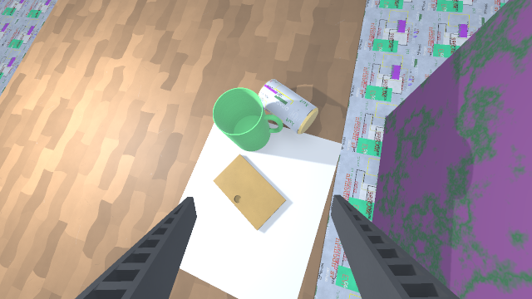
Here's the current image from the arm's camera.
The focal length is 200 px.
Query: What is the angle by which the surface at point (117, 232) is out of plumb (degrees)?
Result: approximately 90°
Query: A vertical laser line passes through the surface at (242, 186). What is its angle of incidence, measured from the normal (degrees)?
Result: approximately 0°
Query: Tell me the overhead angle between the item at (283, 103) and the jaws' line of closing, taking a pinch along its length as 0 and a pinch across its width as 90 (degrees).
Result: approximately 42°
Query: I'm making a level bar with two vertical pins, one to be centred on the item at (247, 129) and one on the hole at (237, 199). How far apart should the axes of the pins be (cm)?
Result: approximately 15.0cm
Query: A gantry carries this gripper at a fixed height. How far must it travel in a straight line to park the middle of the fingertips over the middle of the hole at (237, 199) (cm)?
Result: approximately 10.5cm
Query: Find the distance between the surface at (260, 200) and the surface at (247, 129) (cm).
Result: approximately 16.1cm
